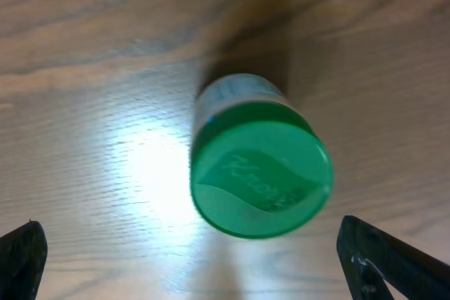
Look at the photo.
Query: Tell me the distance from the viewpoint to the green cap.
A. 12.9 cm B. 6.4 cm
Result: A. 12.9 cm
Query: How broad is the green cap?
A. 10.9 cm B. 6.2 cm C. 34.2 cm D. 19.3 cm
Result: B. 6.2 cm
